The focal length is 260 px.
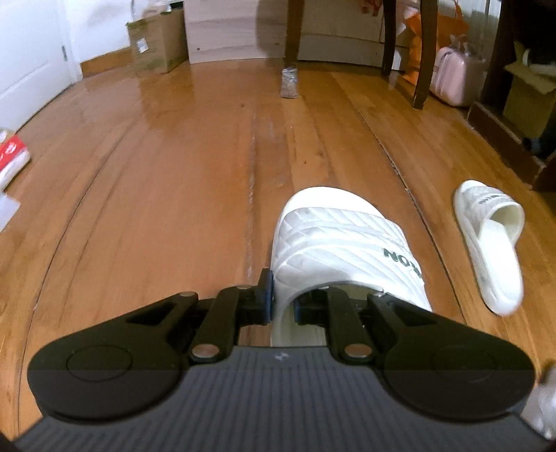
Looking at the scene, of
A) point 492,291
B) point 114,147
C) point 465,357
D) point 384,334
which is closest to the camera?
point 465,357

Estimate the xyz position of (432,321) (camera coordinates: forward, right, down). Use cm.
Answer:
(6.7, 4.7, 3.2)

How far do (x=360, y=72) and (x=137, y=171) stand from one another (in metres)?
0.926

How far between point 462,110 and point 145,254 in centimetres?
107.3

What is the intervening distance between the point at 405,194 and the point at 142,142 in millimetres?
541

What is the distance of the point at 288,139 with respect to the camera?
19.89 inches

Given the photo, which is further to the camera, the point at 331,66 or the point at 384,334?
the point at 331,66

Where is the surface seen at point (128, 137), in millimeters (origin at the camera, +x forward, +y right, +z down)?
(500, -362, -190)

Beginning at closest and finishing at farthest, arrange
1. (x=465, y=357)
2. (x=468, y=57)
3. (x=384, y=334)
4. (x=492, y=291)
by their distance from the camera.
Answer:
(x=465, y=357) → (x=384, y=334) → (x=492, y=291) → (x=468, y=57)

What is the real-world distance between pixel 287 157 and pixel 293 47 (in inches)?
13.95

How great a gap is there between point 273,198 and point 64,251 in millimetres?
348

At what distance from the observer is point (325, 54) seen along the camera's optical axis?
911mm

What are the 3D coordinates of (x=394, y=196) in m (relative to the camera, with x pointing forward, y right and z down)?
(0.413, 0.190, -0.039)

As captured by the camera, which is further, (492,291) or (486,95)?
(486,95)

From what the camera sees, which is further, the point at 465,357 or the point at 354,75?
the point at 354,75

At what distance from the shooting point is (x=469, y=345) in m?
0.051

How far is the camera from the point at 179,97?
0.654 metres

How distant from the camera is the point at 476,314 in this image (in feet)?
0.865

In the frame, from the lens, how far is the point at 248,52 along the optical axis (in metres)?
0.931

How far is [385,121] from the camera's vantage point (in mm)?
612

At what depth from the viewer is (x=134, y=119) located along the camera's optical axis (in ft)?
1.839

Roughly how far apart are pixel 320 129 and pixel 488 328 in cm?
50.2

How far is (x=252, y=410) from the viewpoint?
4.0cm
